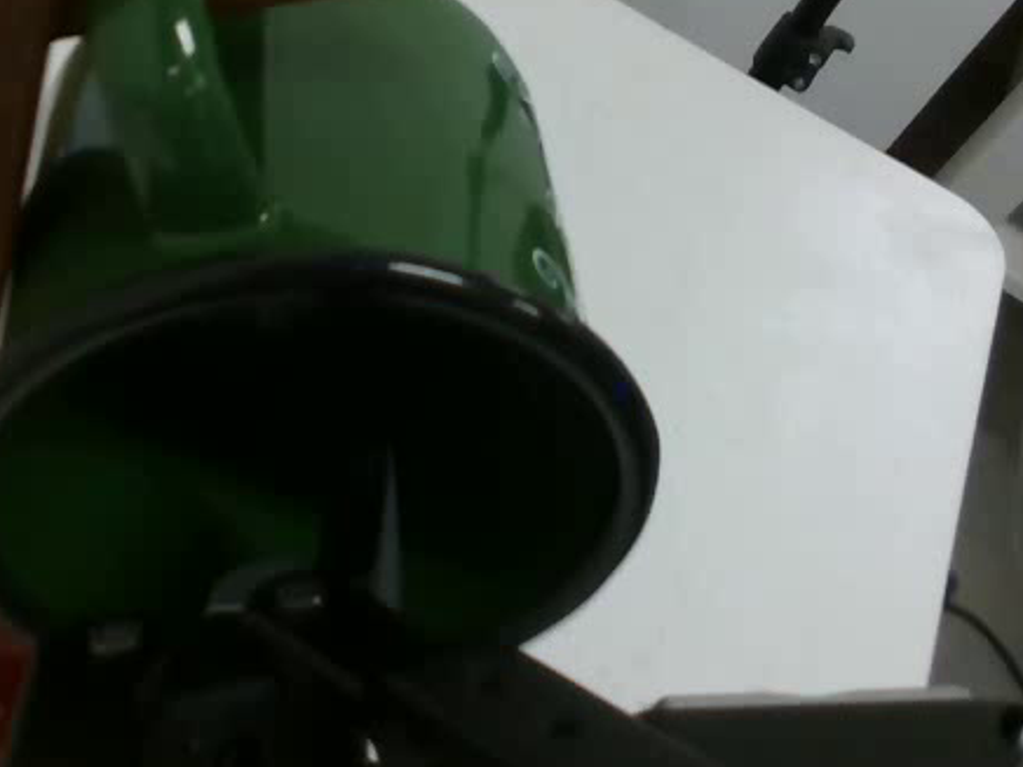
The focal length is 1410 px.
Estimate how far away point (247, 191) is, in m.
0.158
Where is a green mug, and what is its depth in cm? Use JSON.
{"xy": [224, 249], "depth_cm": 15.7}
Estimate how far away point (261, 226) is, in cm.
15.8
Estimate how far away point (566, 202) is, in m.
0.539
